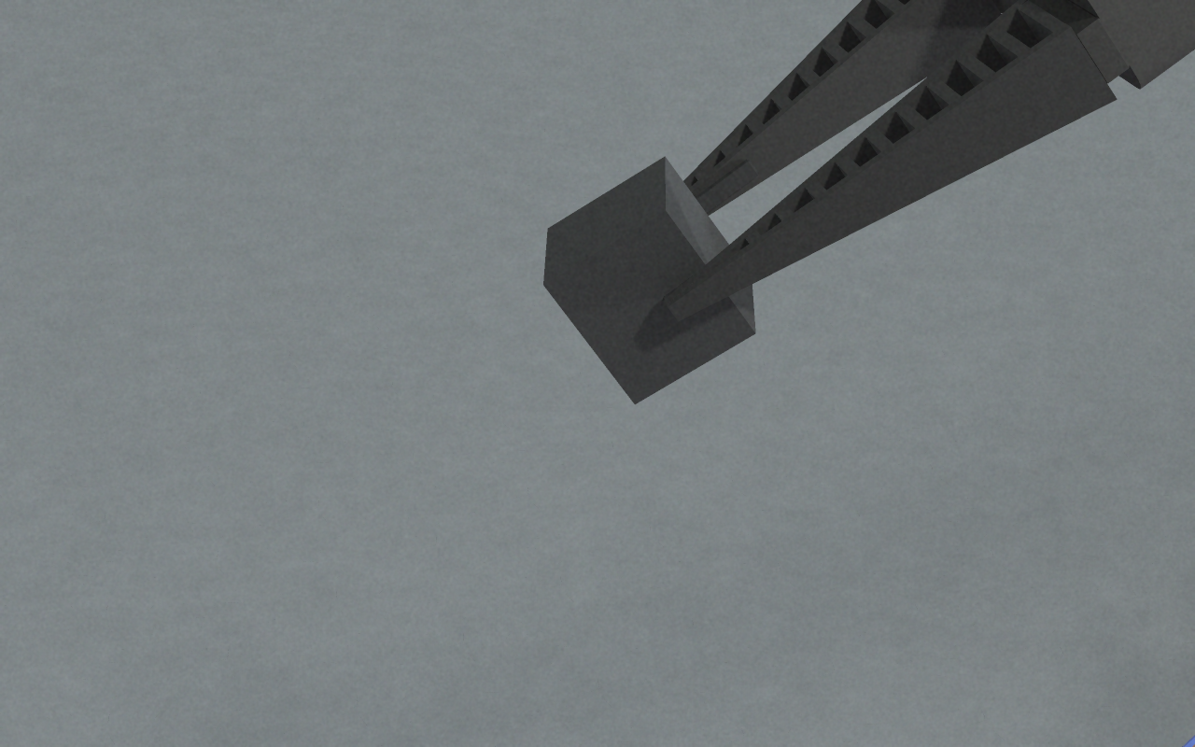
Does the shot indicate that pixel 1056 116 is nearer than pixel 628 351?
Yes

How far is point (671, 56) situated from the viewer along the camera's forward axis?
5075 mm

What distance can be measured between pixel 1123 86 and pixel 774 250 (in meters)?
4.473

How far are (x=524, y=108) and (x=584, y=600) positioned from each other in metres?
1.891

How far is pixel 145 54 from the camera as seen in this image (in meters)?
5.051

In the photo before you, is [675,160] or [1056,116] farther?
[675,160]

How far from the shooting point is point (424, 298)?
12.685 feet

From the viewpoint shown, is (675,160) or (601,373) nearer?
(601,373)

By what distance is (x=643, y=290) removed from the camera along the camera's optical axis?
57.3 cm

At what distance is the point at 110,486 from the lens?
3260 millimetres

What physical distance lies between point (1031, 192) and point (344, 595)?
171.8cm

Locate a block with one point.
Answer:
(633, 274)

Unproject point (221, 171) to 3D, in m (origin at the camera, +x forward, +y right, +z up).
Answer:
(4.402, -0.589, 0.317)

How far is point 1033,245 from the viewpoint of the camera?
410.5 centimetres

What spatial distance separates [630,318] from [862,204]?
55 mm

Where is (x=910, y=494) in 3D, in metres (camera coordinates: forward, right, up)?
(3.260, 0.363, -0.140)

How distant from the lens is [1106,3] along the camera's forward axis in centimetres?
53.9

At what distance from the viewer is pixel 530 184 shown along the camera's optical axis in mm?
4354
